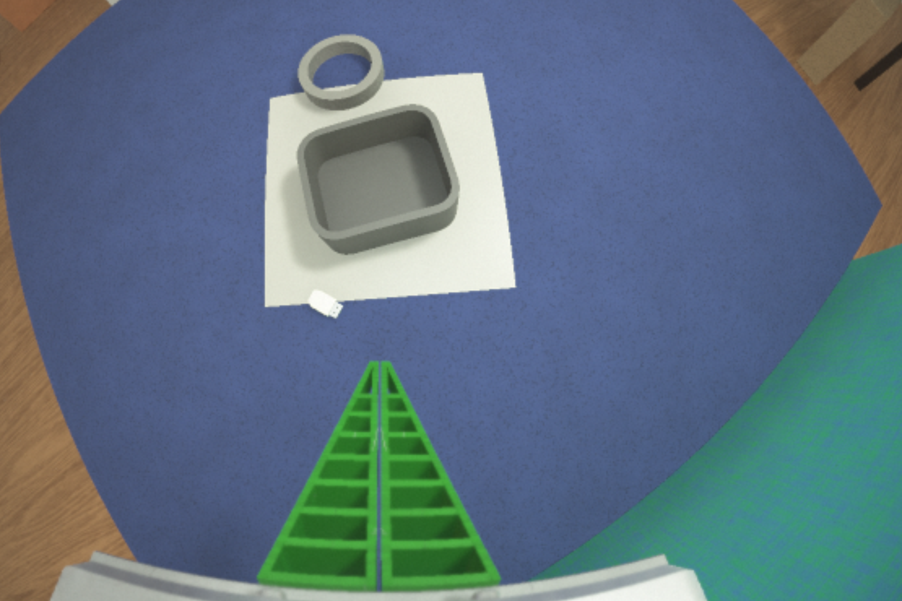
1. Camera view: the plug at (325, 304) left or right of the gripper?
left
2. Calculate the end-effector-frame translation, excluding approach, that aligns the gripper with point (210, 489). (Unit: cm)
left: 19.2, then down: 30.4
3. what's the forward distance to the bin at (379, 179) from the fingertips along the tool axis
(Unit: cm) Number only.
34.4
4. How far off is point (304, 299) from whoever took this picture? (Unit: cm) Number only.
44.1
5. The gripper tips — how far from point (629, 208)? (Unit: cm) Number only.
40.3
6. How much lateral travel brings the tool tip in line with the bin at (379, 179)? (Unit: cm)
left: 0.3
7. I need the approach-axis distance from the fingertips to the plug at (325, 304). (Unit: cm) Number only.
26.5
8. How much does the wrist need to advance for the fingertips to be even with point (210, 489)? (Unit: cm) Number only.
16.3
